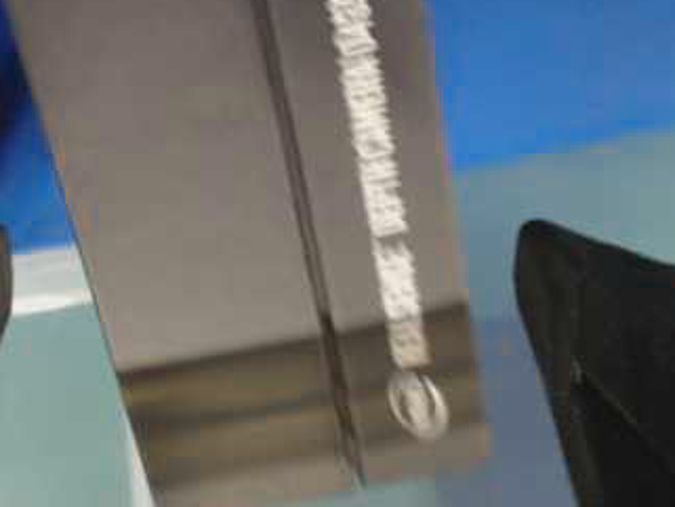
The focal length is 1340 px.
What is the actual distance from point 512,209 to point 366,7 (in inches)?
5.39

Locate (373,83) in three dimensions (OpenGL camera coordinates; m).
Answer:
(0.005, 0.022, -0.175)

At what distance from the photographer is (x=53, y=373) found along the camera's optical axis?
32.6cm

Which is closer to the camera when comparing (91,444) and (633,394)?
(633,394)

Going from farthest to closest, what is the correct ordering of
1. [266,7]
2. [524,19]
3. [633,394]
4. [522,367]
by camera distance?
[522,367] > [524,19] > [266,7] > [633,394]

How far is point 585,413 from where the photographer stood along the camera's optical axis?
147 millimetres

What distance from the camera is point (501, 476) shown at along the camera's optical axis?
0.34 metres

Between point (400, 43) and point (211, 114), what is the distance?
0.03 m

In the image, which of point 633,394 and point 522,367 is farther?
point 522,367

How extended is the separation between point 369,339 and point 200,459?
3.2 centimetres

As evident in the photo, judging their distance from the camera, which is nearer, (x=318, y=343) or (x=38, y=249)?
(x=318, y=343)

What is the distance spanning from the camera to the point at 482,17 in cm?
26.8

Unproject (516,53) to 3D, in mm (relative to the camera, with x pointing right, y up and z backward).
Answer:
(36, 40, -273)

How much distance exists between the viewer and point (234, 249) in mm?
184

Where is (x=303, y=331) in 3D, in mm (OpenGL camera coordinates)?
(-5, -11, -193)

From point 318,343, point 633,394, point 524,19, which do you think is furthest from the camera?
point 524,19

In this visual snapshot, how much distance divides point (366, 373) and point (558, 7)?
0.10 meters

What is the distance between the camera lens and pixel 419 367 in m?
0.20

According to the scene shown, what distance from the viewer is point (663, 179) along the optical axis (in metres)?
0.30

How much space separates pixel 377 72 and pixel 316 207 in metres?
0.02

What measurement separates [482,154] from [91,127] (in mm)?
130

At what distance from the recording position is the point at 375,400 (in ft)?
0.66

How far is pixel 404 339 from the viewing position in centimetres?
19.7
